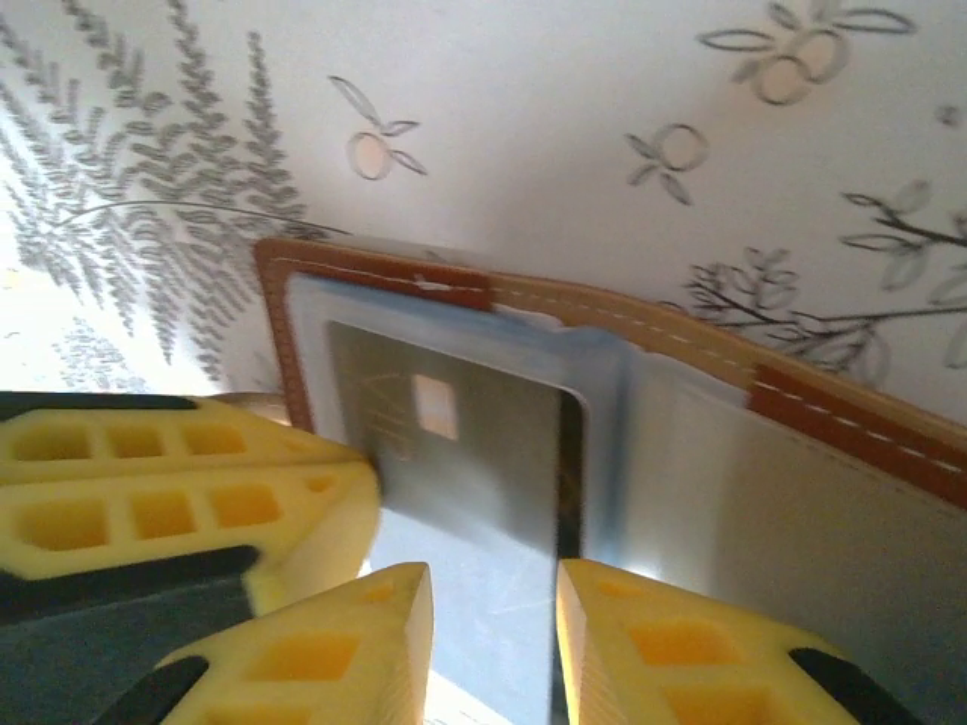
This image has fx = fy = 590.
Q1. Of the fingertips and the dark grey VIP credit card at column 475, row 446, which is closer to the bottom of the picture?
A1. The fingertips are closer to the bottom edge than the dark grey VIP credit card at column 475, row 446.

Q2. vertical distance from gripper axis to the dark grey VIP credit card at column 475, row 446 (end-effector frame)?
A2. Shift 0.7 in up to line up.

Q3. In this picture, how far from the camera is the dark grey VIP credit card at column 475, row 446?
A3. 3.8 in, roughly.

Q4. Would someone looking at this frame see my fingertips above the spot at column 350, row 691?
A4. Yes.

